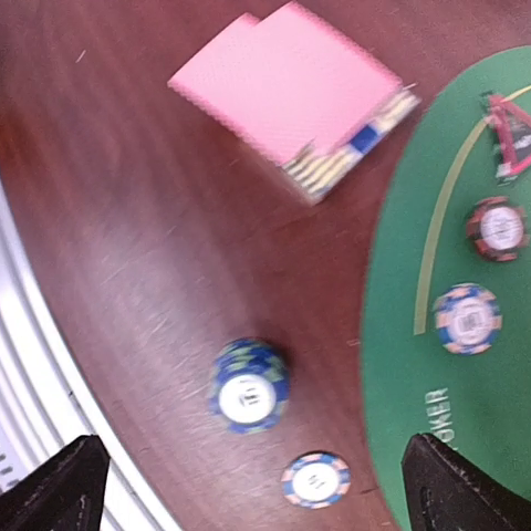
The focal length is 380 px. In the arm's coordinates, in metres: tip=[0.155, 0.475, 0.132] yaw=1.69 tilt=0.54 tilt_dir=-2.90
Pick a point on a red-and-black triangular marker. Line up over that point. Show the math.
Red-and-black triangular marker: at (526, 138)
Where the gripper would land: (269, 393)
Offset right in the picture ≈ 0.183 m
Offset up in the picture ≈ 0.148 m
Picture right, in the arm's axes = (cos(yaw), sin(yaw)) = (cos(1.69), sin(1.69)) = (-0.119, 0.993)
Picture up, in the arm's axes = (-sin(yaw), cos(yaw)) = (-0.993, -0.119)
Move = offset right * picture right + offset up * picture up = 0.183 * (-0.119, 0.993) + 0.148 * (-0.993, -0.119) = (-0.169, 0.164) m
Goal = tip + move = (0.155, 0.475) + (-0.169, 0.164) = (-0.014, 0.639) m
Distance to move = sqrt((-0.169)^2 + 0.164^2) = 0.235 m
Lined up before moving (within 0.02 m)? 0.235 >= 0.02, so no
